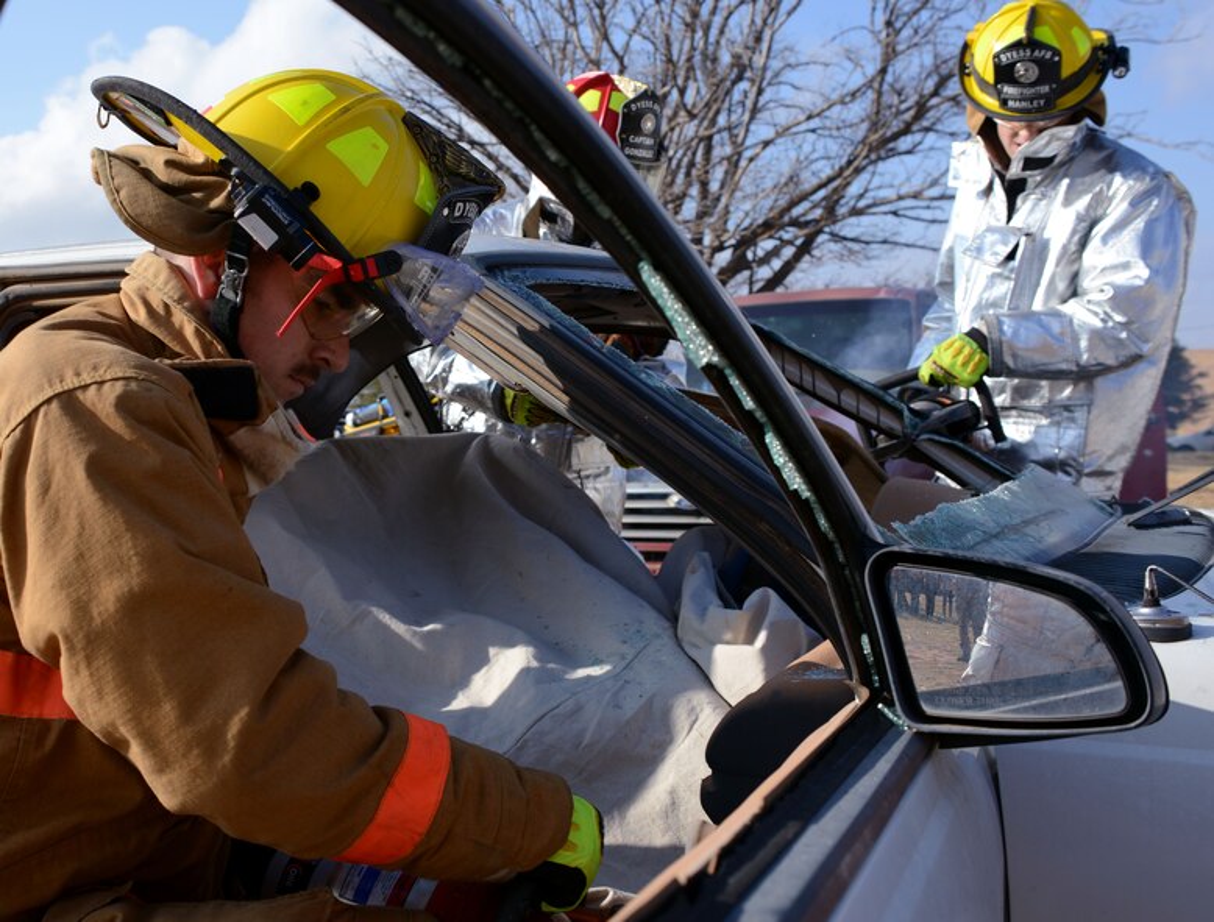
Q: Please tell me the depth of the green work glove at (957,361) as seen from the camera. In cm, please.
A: 320.5 cm.
